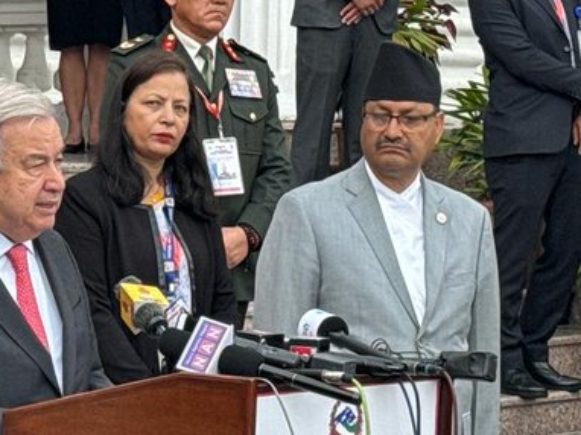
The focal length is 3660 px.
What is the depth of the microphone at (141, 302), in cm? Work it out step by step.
Opposite edges: (134, 277), (134, 334)
Actual size across the line of sight ≈ 10.7 cm
Apparent size = 334 - 277 = 57 px
Depth = focal length · actual size / apparent size = 3660 · 10.7 / 57 = 687.1 cm
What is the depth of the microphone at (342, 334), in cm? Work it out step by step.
Opposite edges: (298, 323), (392, 355)
Actual size across the line of sight ≈ 19.1 cm
Apparent size = √((392 - 298)² + (355 - 323)²) = 99 px
Depth = focal length · actual size / apparent size = 3660 · 19.1 / 99 = 706.1 cm
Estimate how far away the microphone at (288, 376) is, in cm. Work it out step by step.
Opposite edges: (217, 364), (360, 397)
Actual size across the line of sight ≈ 25.3 cm
Apparent size = √((360 - 217)² + (397 - 364)²) = 147 px
Depth = focal length · actual size / apparent size = 3660 · 25.3 / 147 = 629.9 cm
